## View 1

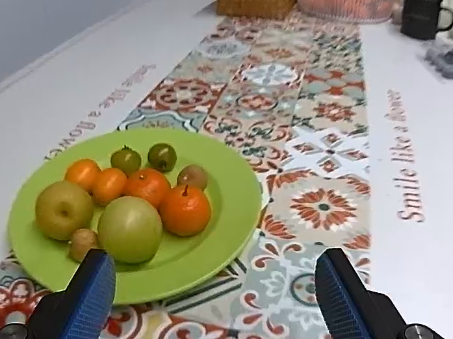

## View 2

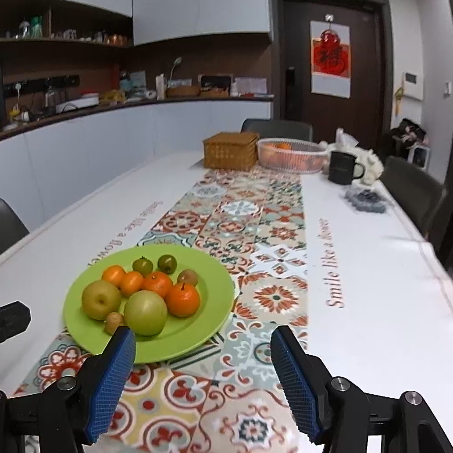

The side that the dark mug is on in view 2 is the right.
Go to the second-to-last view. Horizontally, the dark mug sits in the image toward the right.
